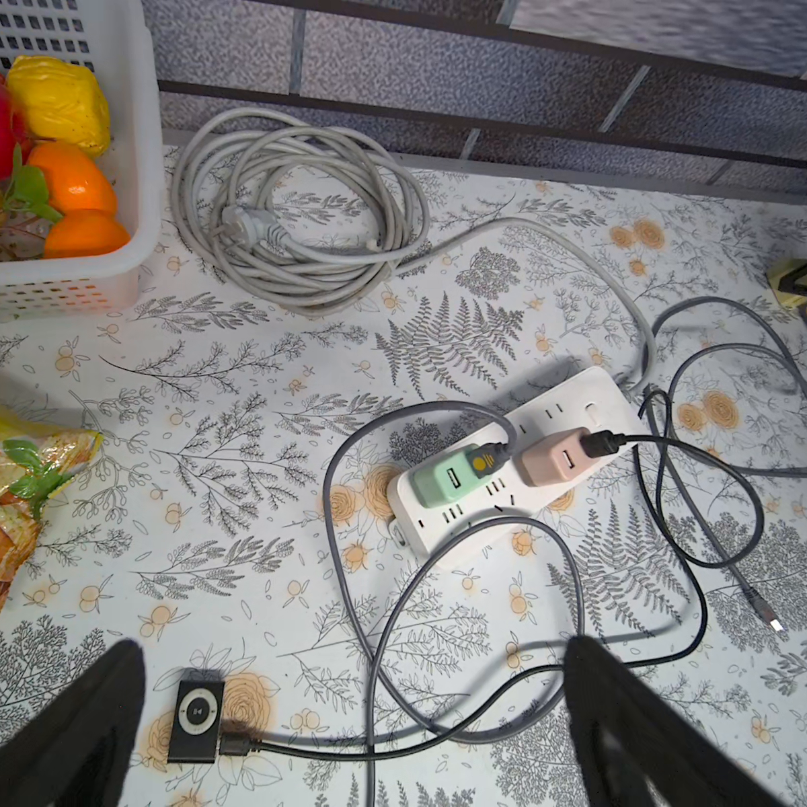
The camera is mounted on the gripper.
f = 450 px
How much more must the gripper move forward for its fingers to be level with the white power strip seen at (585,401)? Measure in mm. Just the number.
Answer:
287
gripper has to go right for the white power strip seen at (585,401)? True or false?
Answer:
true
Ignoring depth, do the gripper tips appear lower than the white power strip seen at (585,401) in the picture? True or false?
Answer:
true
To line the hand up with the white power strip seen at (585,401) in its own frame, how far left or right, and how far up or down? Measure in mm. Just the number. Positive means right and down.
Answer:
205, 90
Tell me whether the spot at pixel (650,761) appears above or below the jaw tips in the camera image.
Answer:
below
